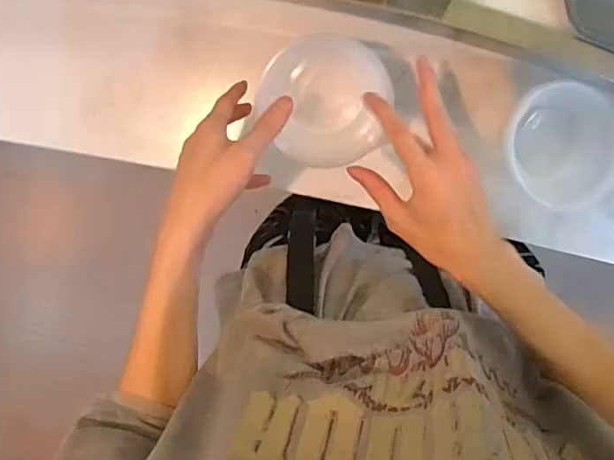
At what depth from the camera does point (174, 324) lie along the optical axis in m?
0.39

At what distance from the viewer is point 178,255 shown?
39.0 centimetres

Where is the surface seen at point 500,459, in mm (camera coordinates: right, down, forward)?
(106, 129, 267)

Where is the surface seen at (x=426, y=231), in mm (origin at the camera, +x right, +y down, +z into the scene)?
(92, 1, 414)

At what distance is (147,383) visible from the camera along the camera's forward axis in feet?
1.26

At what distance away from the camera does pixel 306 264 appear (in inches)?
18.68

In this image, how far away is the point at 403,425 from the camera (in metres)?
0.33

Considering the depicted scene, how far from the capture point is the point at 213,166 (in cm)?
40.7

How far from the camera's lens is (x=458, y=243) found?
0.41 metres

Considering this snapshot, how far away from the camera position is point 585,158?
1.798 feet

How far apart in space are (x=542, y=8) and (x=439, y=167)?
201mm

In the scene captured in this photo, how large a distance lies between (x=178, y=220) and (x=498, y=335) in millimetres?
282

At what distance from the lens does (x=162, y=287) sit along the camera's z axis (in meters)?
0.39

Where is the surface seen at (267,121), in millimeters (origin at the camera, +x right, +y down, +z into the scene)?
(-32, -85, 419)
